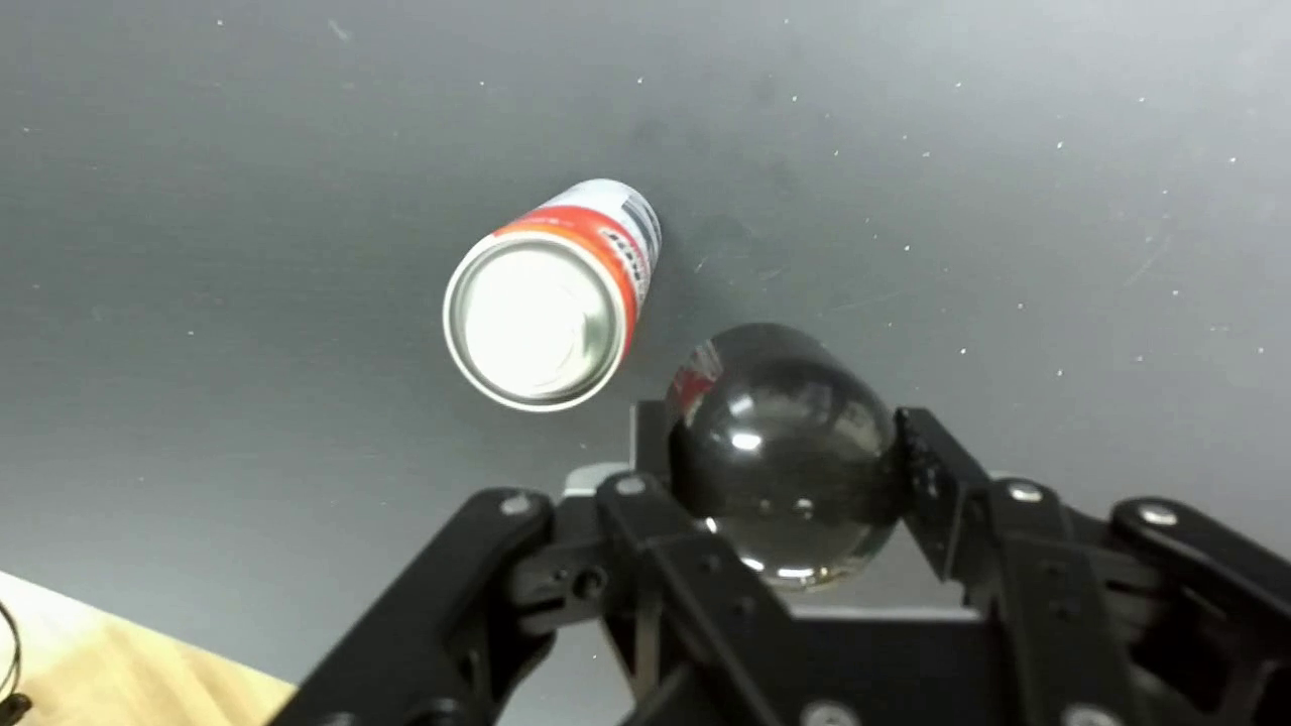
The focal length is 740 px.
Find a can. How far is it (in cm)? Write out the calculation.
Pixel: (555, 293)
Opposite edges: (516, 220), (608, 380)
Span in the image = sqrt((608 - 516)^2 + (380 - 220)^2) = 185 px
Physical span ≈ 4.9 cm
Depth = focal length * physical span / span in the image = 740 * 4.9 / 185 = 19.6 cm
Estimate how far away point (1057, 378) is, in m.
0.35
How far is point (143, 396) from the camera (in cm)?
38.8
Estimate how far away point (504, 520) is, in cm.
11.1
